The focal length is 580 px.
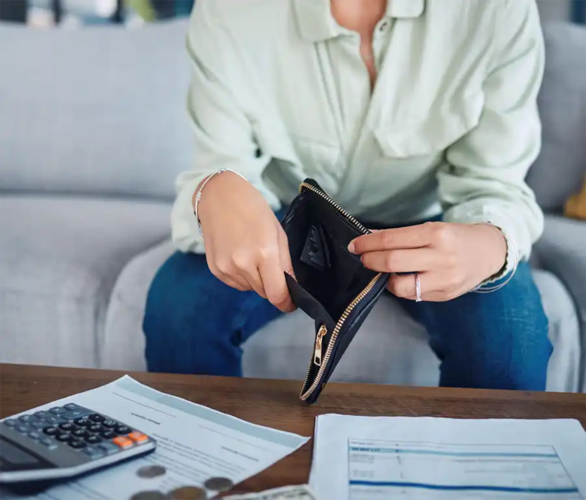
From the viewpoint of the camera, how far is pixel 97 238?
1030 mm

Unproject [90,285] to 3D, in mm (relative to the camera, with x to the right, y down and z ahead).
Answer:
(-318, 55, 918)

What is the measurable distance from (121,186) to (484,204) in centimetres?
94

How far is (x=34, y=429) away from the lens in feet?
1.46

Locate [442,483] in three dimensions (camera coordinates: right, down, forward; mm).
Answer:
(105, 164, 410)

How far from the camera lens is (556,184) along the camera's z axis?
127 cm

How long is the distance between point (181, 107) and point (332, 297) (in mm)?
953

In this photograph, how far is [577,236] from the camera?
1028mm

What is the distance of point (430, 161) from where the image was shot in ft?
2.76

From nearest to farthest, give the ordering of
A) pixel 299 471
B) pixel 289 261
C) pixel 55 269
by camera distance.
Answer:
pixel 299 471 < pixel 289 261 < pixel 55 269

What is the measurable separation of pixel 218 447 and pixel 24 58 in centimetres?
127

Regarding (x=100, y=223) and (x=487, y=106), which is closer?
(x=487, y=106)

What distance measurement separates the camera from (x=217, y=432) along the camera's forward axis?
18.8 inches

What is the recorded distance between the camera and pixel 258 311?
2.50 ft

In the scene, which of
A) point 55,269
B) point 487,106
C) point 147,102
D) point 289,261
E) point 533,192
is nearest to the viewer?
point 289,261

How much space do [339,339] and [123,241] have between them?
2.09ft

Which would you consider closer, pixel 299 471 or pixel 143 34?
pixel 299 471

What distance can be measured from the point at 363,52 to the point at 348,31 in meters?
0.05

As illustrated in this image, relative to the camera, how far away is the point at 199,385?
1.86ft

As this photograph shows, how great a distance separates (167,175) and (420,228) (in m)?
0.95

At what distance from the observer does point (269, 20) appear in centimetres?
82

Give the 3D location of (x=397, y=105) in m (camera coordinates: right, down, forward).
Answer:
(0.15, -0.20, 0.82)

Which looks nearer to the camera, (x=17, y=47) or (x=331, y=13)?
(x=331, y=13)
